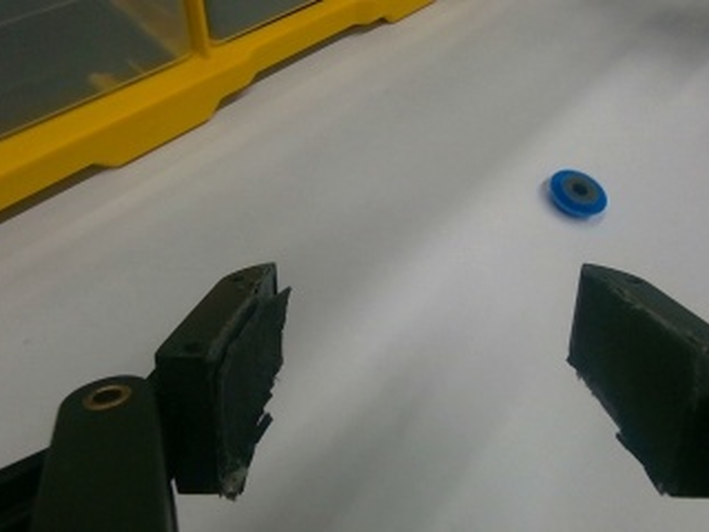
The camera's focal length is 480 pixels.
In this image, the depth of the organizer case at (83, 123) is roughly 197 mm.
The spot at pixel (224, 479) is at a depth of 74 mm.
Looking through the camera, the spot at pixel (227, 32) is about 229 mm away.
In camera coordinates, the spot at pixel (654, 448) has a depth of 74 mm.
From the organizer case at (83, 123) to the spot at pixel (224, 479) it is 176 mm.
The spot at pixel (331, 338) sits 184 mm from the camera.
